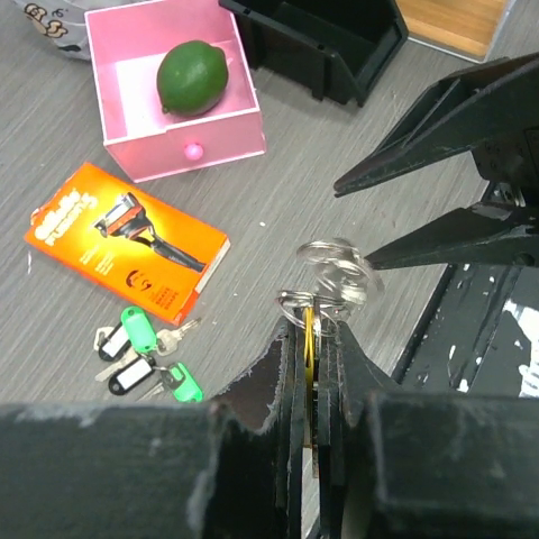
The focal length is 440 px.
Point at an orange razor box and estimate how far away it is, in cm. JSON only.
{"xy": [155, 255], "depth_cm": 42.6}
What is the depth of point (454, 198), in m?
0.481
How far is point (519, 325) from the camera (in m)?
0.439
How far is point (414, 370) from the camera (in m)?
0.423
